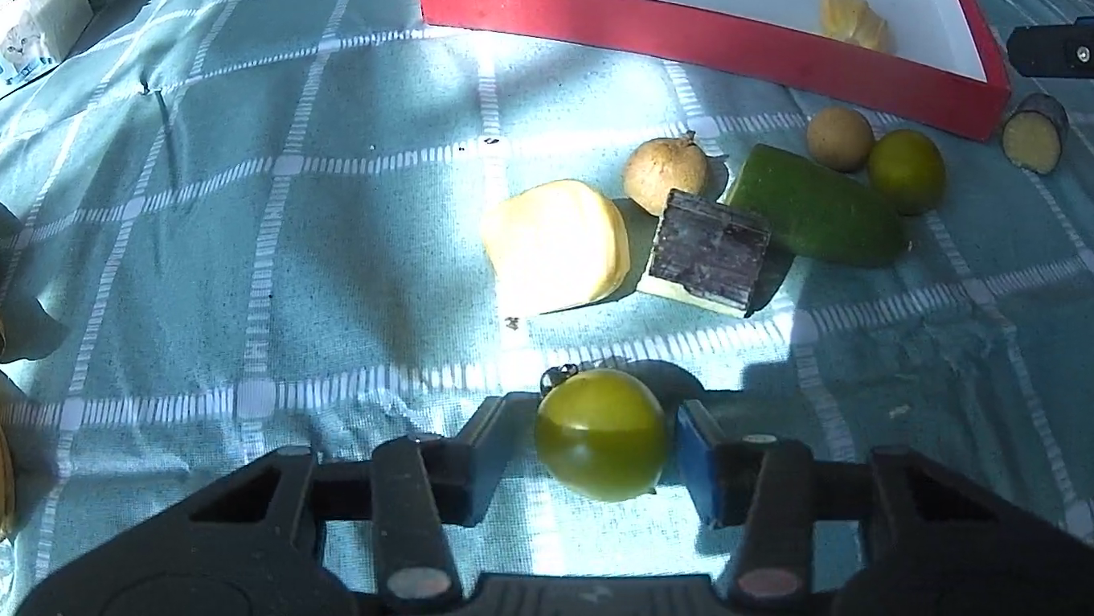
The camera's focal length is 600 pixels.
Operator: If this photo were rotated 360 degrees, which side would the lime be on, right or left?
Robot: right
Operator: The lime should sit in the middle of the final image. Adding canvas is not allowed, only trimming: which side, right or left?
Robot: left
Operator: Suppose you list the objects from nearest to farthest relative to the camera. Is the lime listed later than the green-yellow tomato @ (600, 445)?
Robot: yes
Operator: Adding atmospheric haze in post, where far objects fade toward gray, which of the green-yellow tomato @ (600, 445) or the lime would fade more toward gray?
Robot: the lime
